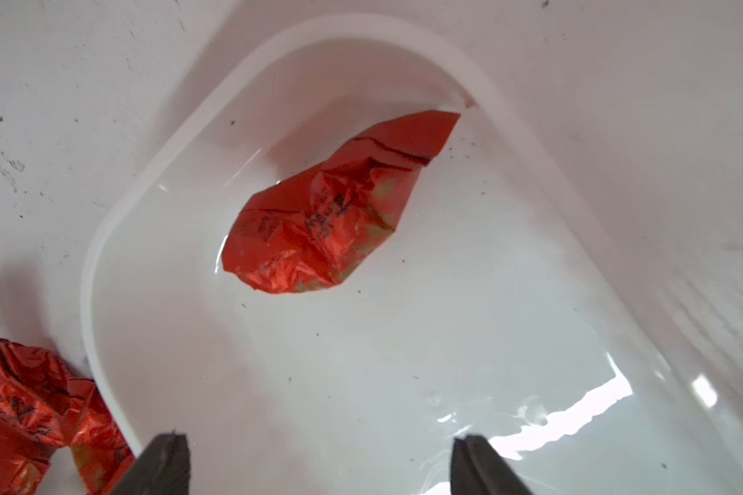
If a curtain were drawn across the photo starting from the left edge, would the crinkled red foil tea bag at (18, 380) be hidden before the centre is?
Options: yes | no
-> yes
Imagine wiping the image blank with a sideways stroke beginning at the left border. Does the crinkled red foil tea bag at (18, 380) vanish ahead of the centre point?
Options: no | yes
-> yes
